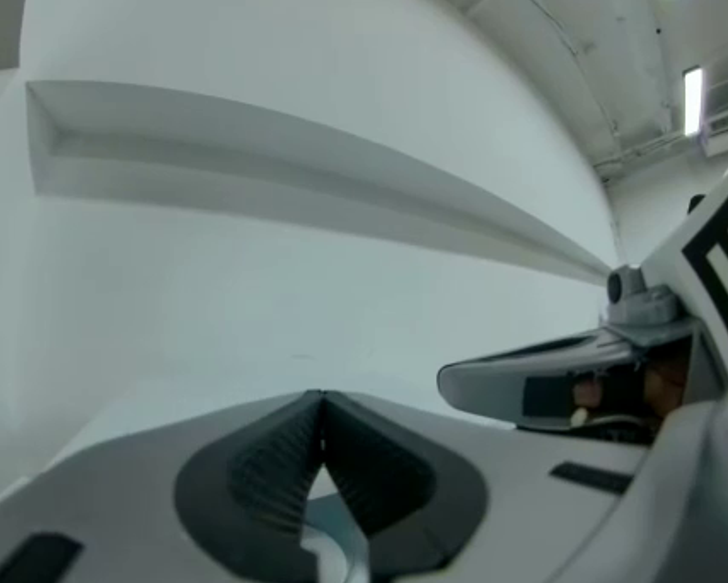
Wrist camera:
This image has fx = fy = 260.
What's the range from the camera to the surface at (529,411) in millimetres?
approx. 113 mm
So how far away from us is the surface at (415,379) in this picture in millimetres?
approx. 683 mm
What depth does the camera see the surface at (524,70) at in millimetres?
approx. 1599 mm
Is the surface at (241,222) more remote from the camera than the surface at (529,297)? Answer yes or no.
no
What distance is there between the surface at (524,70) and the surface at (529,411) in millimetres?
approx. 2757 mm
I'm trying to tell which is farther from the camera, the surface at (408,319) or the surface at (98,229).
the surface at (408,319)
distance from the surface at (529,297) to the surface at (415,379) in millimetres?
approx. 816 mm
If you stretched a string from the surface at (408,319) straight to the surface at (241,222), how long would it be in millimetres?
approx. 477 mm
